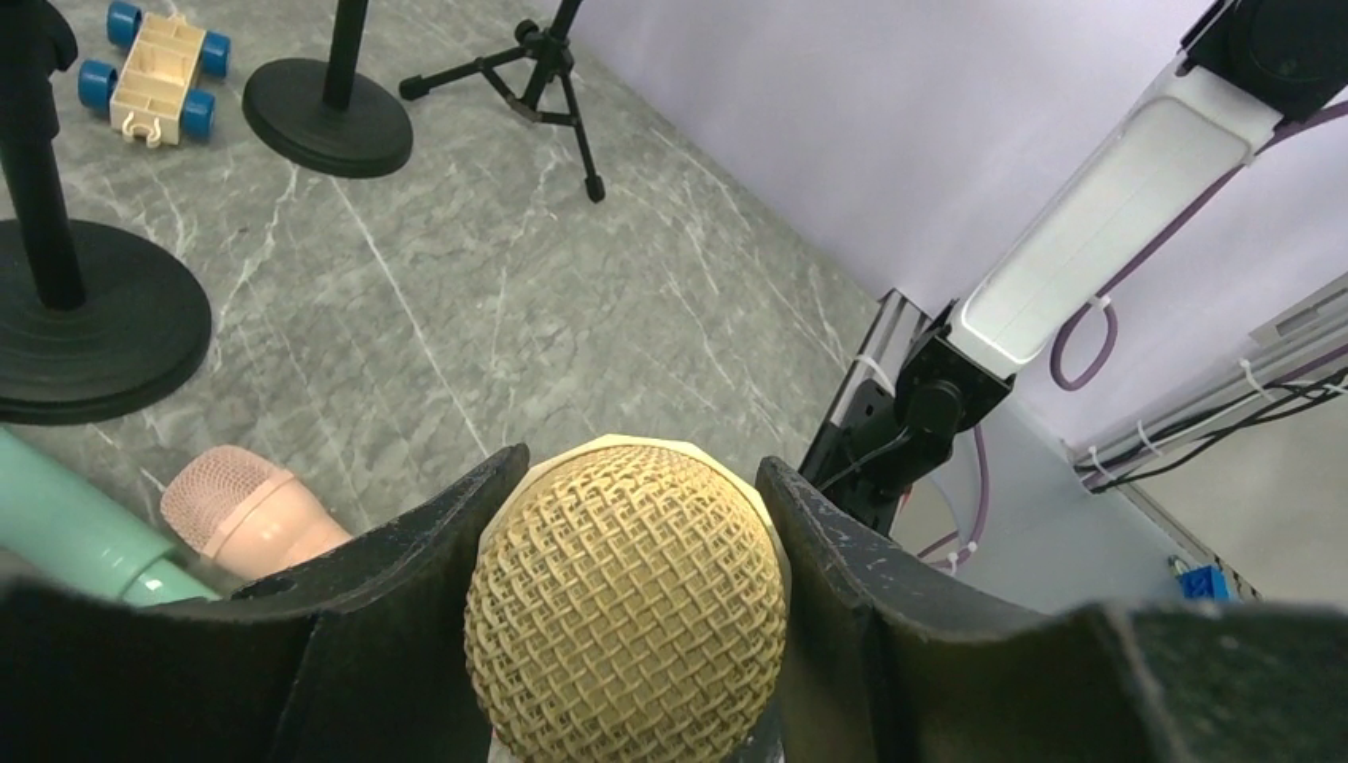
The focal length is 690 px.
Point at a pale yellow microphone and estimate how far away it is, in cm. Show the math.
Position in the image: (630, 592)
Opposite edges: (469, 599), (787, 599)
Size in the image = 787 - 469 = 318 px
Actual size: about 4.3 cm
Depth = focal length * actual size / size in the image = 690 * 4.3 / 318 = 9.3 cm
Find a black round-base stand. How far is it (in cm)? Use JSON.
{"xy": [96, 358], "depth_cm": 31.1}
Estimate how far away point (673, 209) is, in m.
0.654
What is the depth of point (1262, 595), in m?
0.859
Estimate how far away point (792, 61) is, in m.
0.702
